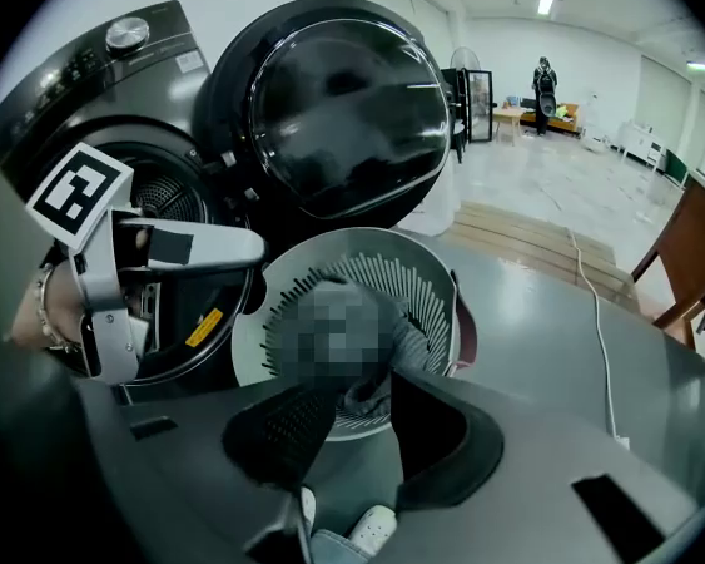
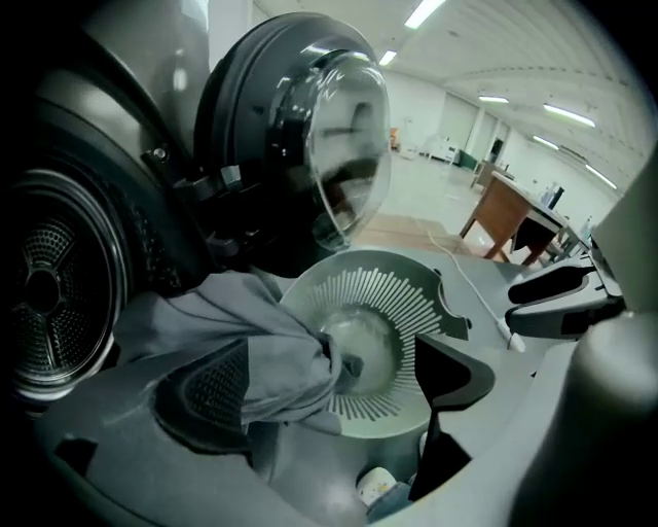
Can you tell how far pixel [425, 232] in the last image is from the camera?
About 43.1in from the camera.
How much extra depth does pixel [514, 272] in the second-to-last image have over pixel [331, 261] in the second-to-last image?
3.5in more distance.
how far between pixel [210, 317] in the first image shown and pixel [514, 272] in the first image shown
I'd say 33.7in.
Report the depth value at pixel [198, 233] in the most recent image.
It's about 5.1in away.
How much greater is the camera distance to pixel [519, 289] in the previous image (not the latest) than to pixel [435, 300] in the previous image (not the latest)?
I'd say 6.5in.
